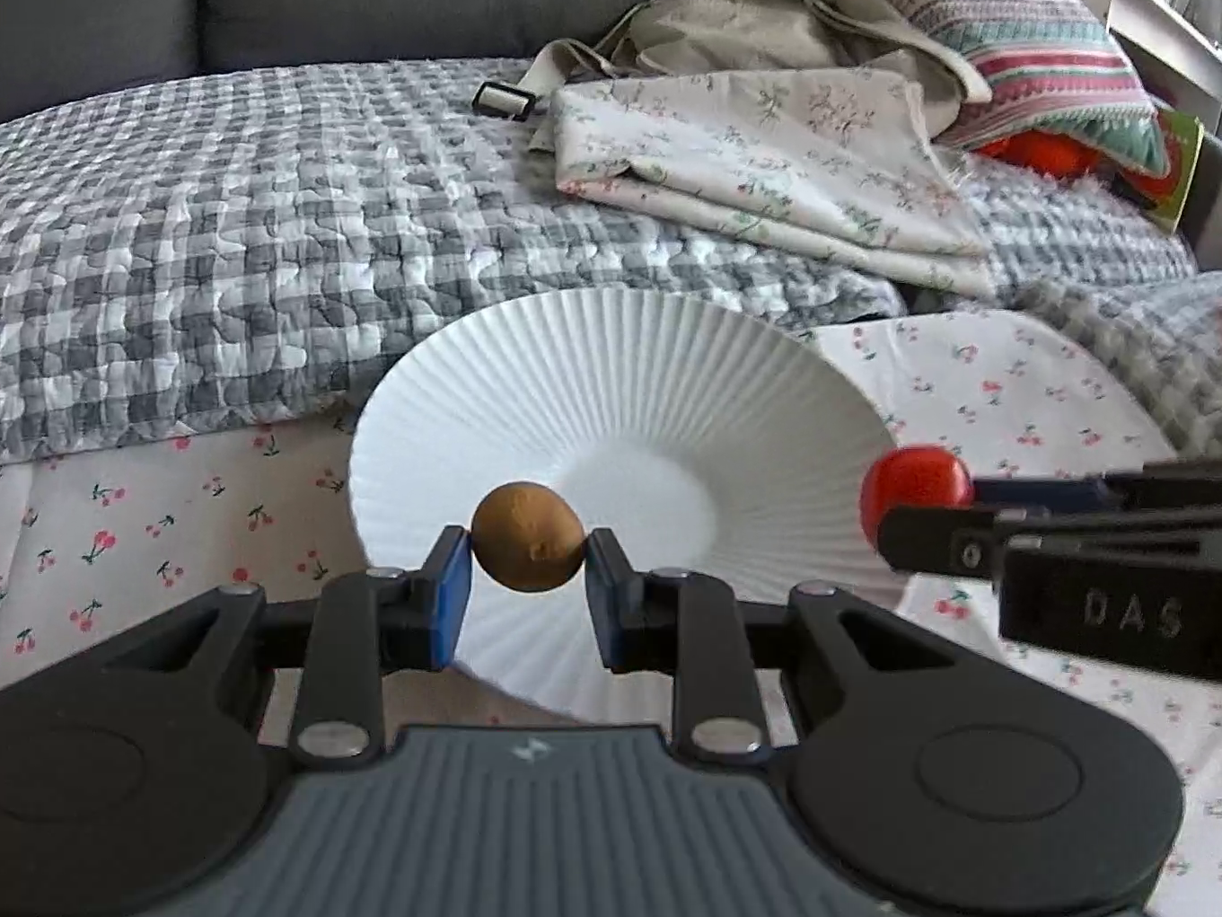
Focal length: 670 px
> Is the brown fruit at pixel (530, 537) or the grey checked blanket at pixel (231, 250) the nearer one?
The brown fruit
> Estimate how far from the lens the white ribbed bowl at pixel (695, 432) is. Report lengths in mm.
290 mm
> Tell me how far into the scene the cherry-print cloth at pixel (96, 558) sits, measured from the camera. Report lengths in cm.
23 cm
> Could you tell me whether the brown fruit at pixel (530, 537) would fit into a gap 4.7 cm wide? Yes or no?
Yes
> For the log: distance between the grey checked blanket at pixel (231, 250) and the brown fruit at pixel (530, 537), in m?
0.25 m
